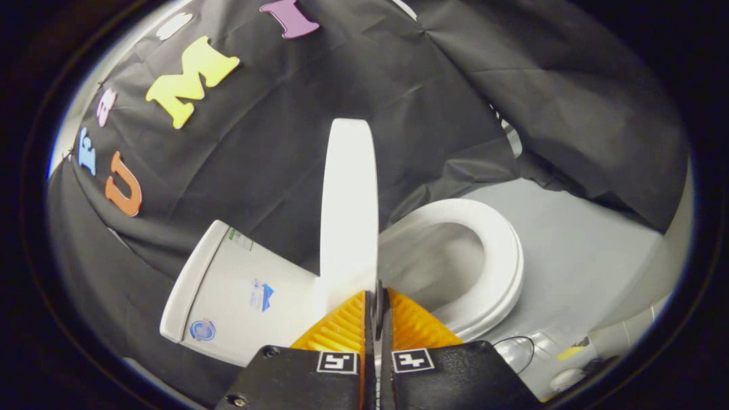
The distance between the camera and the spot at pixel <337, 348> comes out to 8 centimetres.
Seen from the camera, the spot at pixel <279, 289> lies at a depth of 45 centimetres.
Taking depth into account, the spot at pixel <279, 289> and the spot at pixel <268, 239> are 70 centimetres apart.
